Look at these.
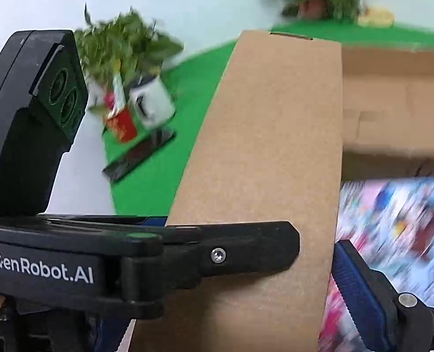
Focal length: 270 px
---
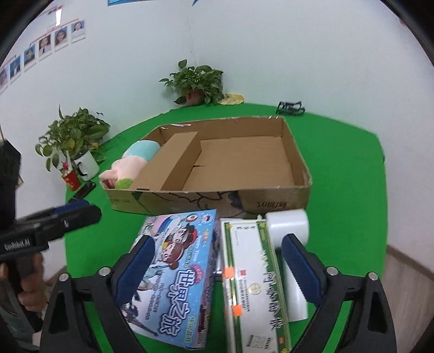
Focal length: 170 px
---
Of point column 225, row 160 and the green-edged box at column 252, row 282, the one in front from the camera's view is the green-edged box at column 252, row 282.
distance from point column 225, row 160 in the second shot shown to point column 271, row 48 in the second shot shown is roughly 878 millimeters
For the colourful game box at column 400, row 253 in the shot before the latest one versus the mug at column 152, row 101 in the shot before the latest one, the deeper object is the mug.
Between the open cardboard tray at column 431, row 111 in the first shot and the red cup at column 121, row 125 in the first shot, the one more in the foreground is the open cardboard tray.
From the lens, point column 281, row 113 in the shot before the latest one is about 150 millimeters away.
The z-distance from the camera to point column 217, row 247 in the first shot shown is 87 millimeters.
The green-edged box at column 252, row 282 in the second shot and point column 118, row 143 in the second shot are 1049 millimeters apart.
